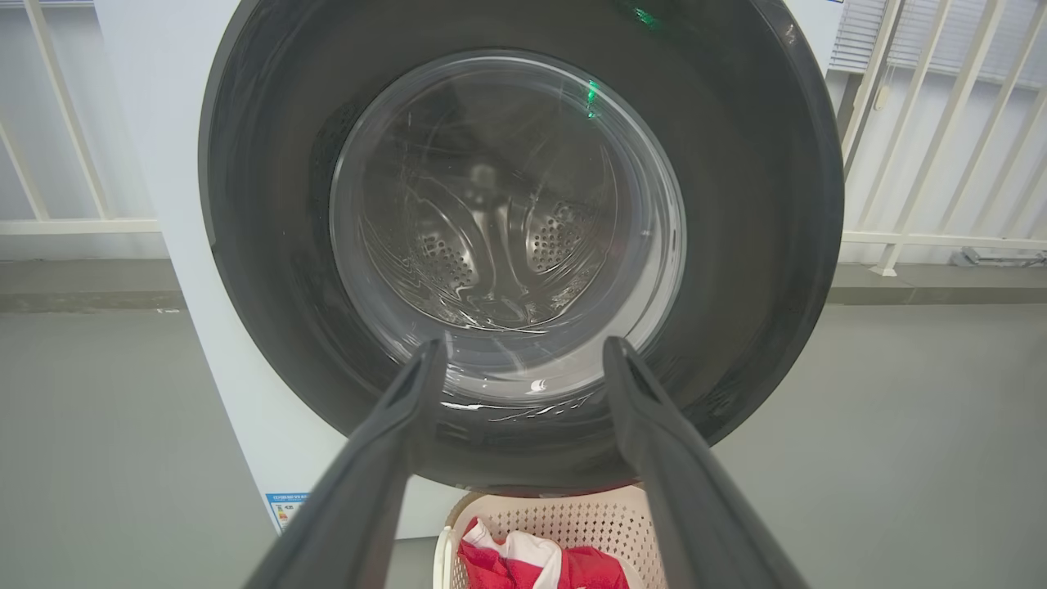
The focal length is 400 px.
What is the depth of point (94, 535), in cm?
59.1
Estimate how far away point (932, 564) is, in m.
0.62
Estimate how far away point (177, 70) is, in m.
0.30
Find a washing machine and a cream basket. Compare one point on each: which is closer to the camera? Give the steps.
Washing machine: pixel (514, 178), depth ≈ 40.3 cm
Cream basket: pixel (601, 520), depth ≈ 58.9 cm
Depths: 40.3 < 58.9
Closer: washing machine
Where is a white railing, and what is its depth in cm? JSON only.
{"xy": [118, 226], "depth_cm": 118.3}
